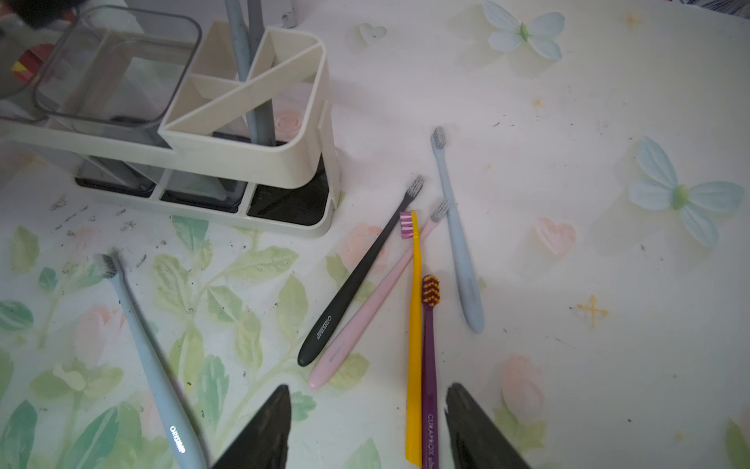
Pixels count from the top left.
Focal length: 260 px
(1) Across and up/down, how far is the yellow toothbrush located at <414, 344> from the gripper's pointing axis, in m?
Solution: right: 0.035 m, down: 0.068 m
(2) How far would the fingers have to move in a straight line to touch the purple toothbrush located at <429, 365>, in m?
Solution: 0.123 m
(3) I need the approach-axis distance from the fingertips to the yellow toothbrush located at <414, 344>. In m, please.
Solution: 0.088 m
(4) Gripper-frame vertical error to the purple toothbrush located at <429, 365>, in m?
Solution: down: 0.081 m
